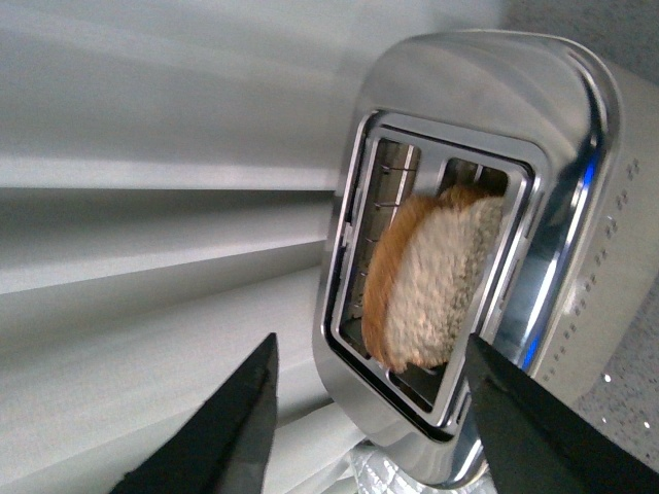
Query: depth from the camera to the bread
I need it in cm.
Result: 20.3
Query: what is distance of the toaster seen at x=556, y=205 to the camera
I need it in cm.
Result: 16.8
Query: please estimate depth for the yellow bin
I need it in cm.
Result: Not in this picture
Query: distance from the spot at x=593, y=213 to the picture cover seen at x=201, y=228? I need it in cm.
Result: Not found
